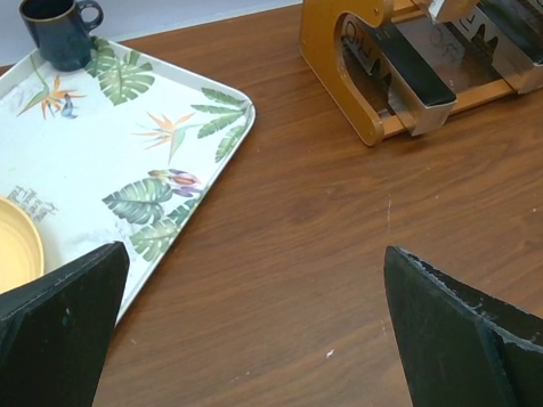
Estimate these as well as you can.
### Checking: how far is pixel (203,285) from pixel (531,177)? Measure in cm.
38.3 cm

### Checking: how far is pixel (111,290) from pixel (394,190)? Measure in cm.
39.5 cm

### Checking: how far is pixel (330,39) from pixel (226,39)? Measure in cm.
17.2 cm

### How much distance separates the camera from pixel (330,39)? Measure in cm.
50.0 cm

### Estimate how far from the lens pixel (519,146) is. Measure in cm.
52.0 cm

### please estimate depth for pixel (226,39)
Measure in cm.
60.5 cm

